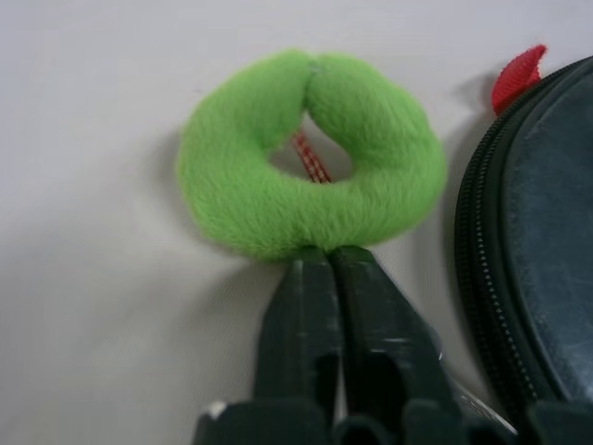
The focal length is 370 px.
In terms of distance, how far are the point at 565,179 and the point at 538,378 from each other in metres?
0.065

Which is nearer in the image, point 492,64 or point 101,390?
point 101,390

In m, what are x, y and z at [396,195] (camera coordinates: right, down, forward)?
(0.025, -0.007, 0.093)

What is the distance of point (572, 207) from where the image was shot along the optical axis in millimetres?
113

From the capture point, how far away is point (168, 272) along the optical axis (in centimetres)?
11.3

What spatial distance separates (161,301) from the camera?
109 mm

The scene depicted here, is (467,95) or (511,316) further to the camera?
(467,95)

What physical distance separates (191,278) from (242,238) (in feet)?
0.094

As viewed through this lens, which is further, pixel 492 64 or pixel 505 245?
pixel 492 64

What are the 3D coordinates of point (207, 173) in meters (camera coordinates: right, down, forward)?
(-0.023, -0.012, 0.093)

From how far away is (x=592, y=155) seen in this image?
0.121 m

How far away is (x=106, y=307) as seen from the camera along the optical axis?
109 mm

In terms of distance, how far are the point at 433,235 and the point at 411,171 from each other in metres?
0.031

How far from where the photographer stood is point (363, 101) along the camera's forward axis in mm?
97

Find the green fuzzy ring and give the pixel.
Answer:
(306, 153)

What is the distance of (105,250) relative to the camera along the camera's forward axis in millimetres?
117

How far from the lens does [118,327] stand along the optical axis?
0.349 feet

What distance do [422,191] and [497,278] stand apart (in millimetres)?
33
